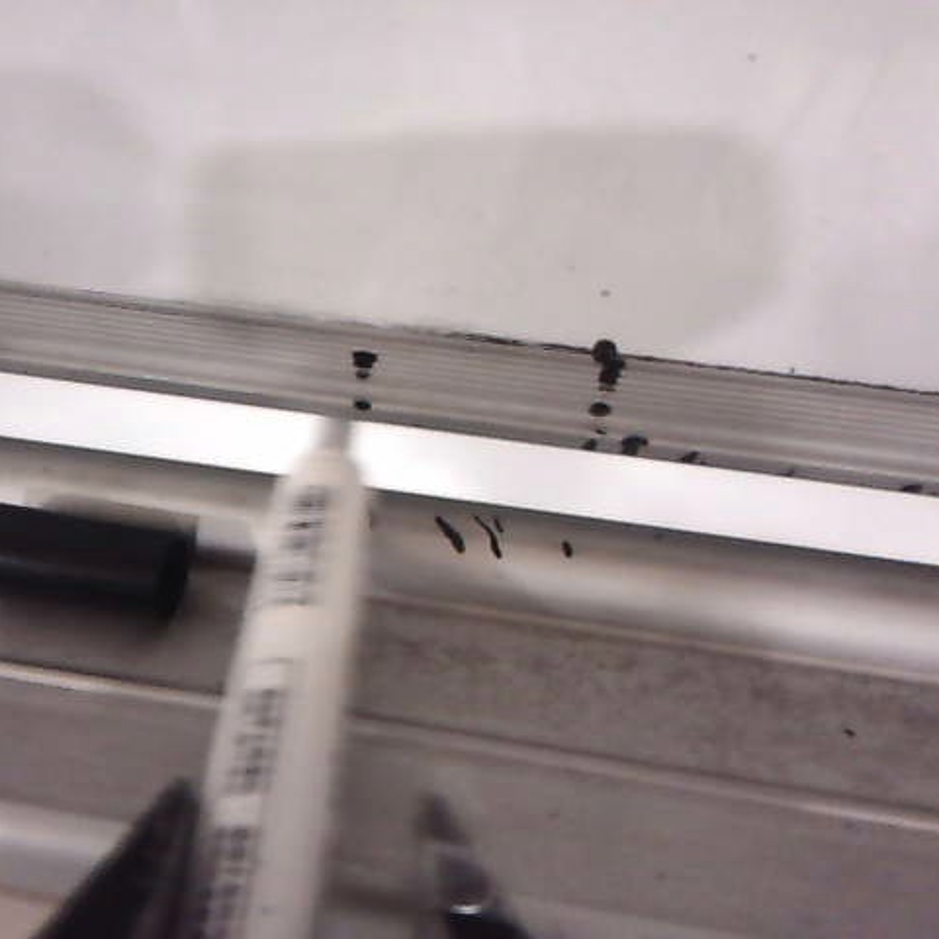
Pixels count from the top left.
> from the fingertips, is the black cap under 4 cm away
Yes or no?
No.
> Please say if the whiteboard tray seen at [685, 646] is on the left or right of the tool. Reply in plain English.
Measured against the claw, the whiteboard tray lies right.
